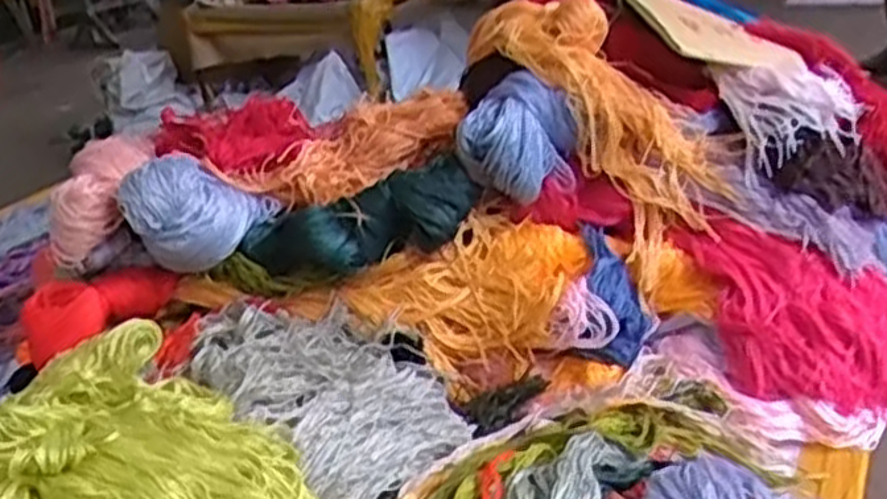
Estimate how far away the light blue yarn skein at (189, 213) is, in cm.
79.8
